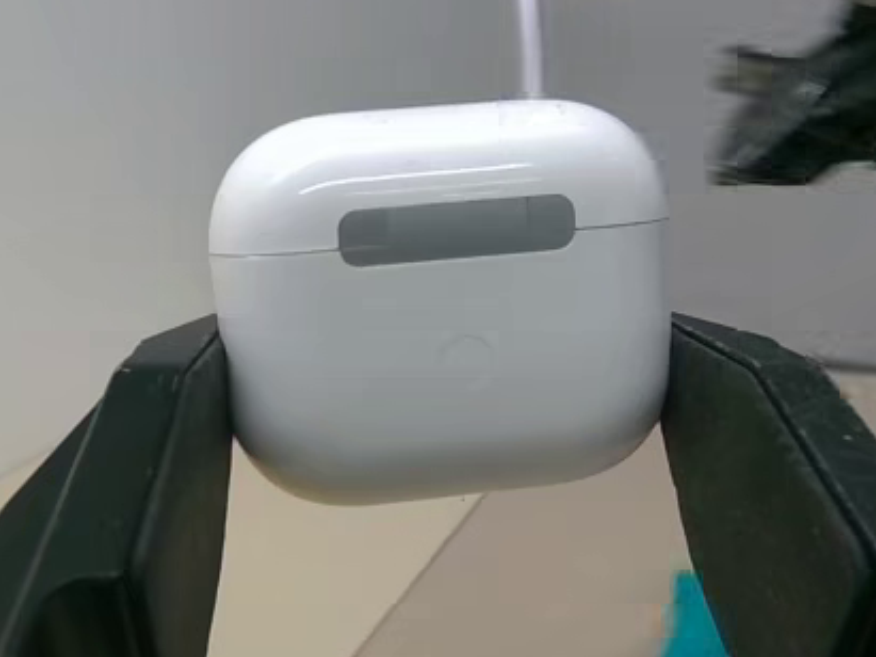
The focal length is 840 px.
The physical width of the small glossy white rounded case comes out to 4.8 centimetres.
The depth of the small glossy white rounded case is 8.8 centimetres.
